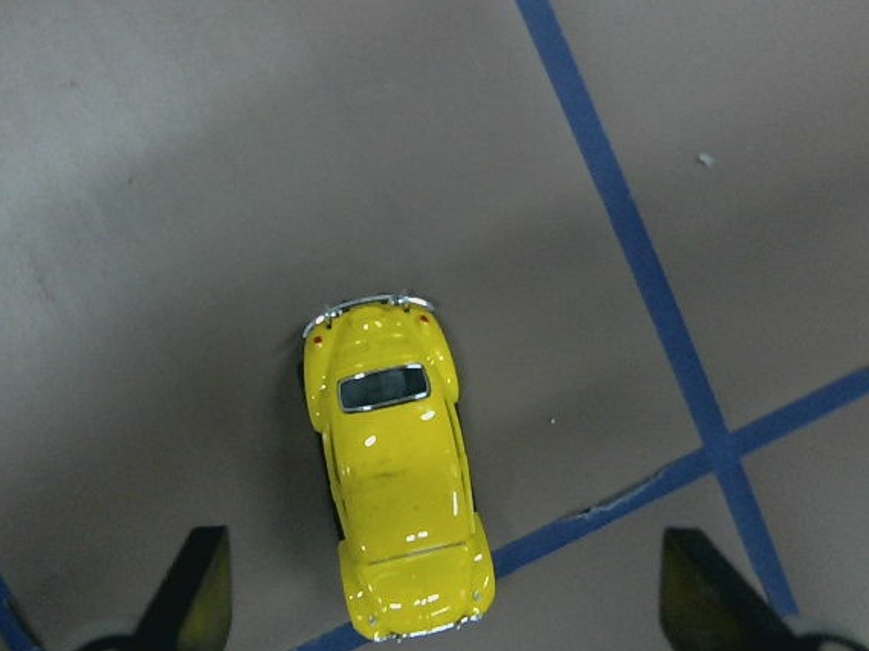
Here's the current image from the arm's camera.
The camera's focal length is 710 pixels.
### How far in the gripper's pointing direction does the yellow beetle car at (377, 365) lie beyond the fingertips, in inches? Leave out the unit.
1.5

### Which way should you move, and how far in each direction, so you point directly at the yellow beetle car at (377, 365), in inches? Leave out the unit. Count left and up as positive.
(+0.6, +1.3)

